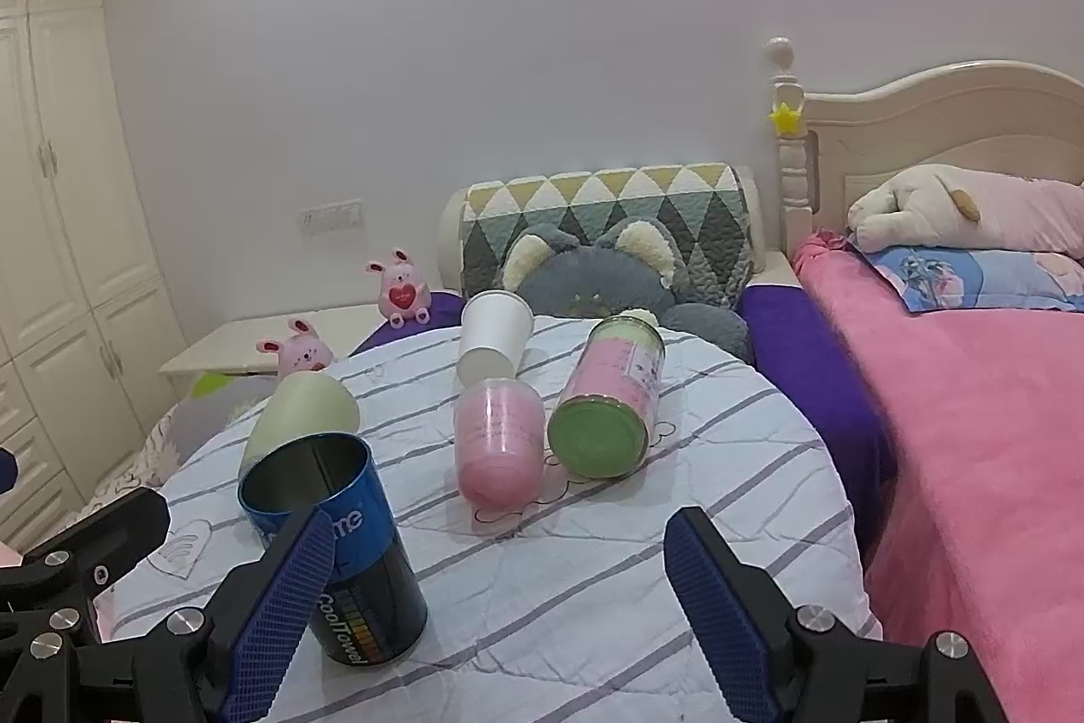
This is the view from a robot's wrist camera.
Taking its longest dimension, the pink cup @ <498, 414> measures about 8 cm.
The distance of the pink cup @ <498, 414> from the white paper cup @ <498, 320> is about 17 cm.
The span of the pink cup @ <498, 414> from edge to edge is 6 cm.
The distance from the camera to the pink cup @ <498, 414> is 34 cm.
